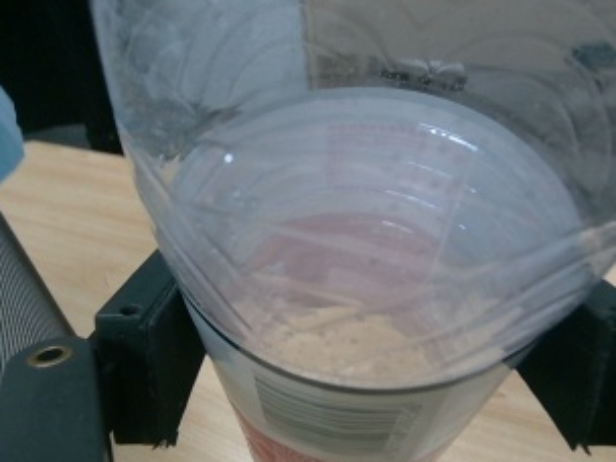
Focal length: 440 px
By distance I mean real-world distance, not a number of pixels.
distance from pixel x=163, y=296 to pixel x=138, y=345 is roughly 0.4 inches
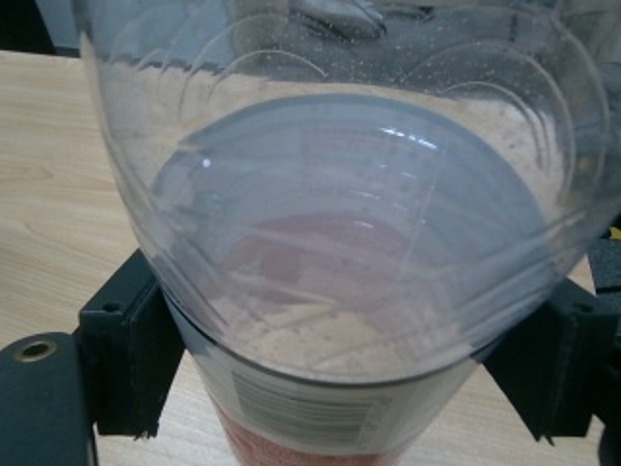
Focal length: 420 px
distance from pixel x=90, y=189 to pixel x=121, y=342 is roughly 11.4 inches
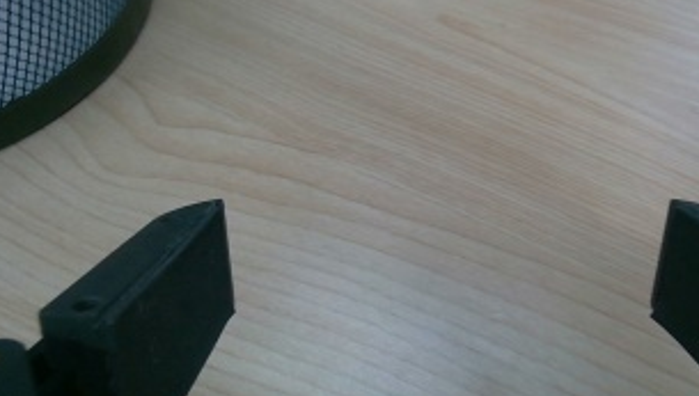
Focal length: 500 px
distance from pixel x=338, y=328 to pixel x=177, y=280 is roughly 3.4 inches
